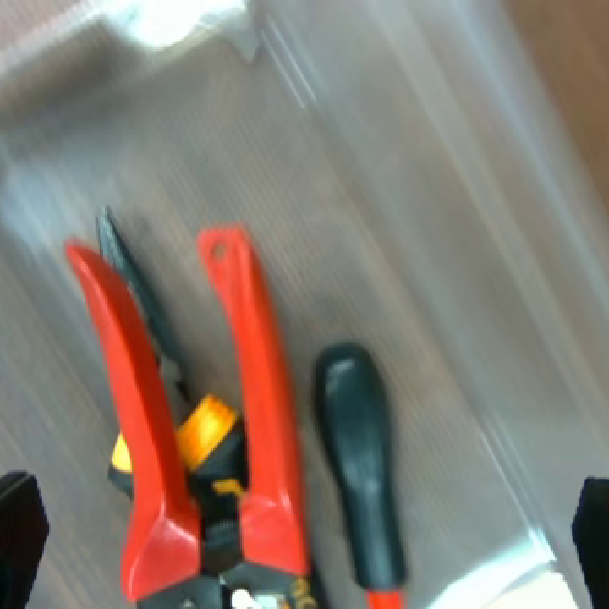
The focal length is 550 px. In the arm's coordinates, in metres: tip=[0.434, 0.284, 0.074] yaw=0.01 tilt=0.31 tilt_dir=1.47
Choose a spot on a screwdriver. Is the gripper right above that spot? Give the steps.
Screwdriver: at (347, 383)
Where the gripper would land: (303, 384)
Gap right in the picture ≈ 0.013 m
Gap up in the picture ≈ 0.003 m
Picture right, in the arm's axes = (cos(yaw), sin(yaw)) = (cos(0.01), sin(0.01)) = (1.000, 0.010)
Picture up, in the arm's axes = (-sin(yaw), cos(yaw)) = (-0.010, 1.000)
Move = gap right × picture right + gap up × picture up = 0.013 × (1.000, 0.010) + 0.003 × (-0.010, 1.000) = (0.013, 0.003) m
Target = tip + move = (0.434, 0.284) + (0.013, 0.003) = (0.447, 0.287) m
Distance to move = √(0.013² + 0.003²) = 0.013 m
Lined up (within 0.02 m)? 0.013 < 0.02, so yes
